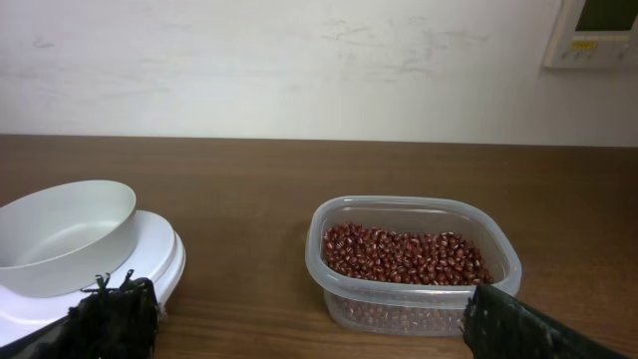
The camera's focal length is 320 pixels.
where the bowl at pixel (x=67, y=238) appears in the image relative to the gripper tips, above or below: above
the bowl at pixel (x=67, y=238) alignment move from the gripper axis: left 9.6 in and down 4.4 in
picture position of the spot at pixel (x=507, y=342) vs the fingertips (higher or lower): lower
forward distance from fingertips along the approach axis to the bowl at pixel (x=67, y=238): 7.3 in
